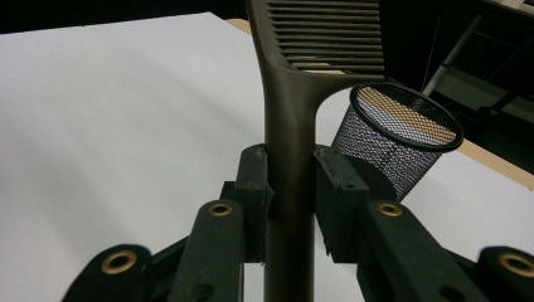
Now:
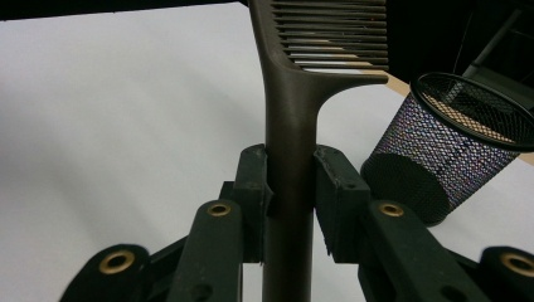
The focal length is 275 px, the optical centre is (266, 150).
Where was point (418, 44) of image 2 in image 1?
[392, 46]
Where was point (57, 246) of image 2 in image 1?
[26, 253]
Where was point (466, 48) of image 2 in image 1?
[437, 49]
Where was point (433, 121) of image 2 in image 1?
[367, 127]
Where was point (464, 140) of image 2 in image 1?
[391, 143]
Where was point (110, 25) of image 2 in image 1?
[80, 39]
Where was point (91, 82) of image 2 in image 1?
[61, 96]
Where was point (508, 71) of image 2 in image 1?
[475, 70]
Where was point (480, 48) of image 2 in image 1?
[449, 49]
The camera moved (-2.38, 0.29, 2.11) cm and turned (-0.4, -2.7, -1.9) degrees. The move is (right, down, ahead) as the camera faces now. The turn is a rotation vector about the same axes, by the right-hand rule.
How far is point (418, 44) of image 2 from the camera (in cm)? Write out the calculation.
Same point in image 1: (392, 46)
Lens distortion: small
Corrected for the turn = (392, 46) rotated by (0.4, 2.7, 1.9) degrees = (412, 46)
Disparity in x = 412 − 418 = -6 px, too small to triangulate
Estimated depth ≈ 144.1 cm
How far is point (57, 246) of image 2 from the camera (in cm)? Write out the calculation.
Same point in image 1: (26, 253)
Lens distortion: small
Corrected for the turn = (26, 253) rotated by (0.4, 2.7, 1.9) degrees = (45, 239)
Disparity in x = 45 − 57 = -12 px
Pixels from centre = 45 − 266 = -221 px
Depth = (focal length × move right − pixels from centre × move ahead) / disparity = (275 × (-2.38) − (-221) × 2.11) / (-12) = (-654.5 − (-466.31)) / (-12) = -188.19 / (-12) = 15.7 cm
